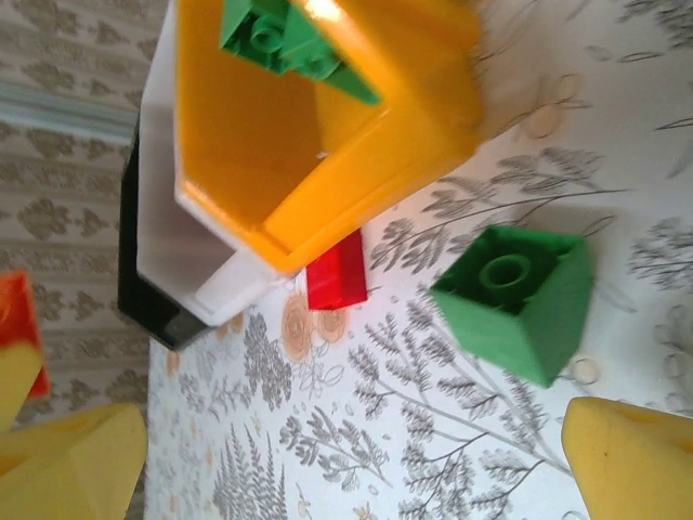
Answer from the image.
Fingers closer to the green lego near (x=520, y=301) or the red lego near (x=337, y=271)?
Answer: the green lego
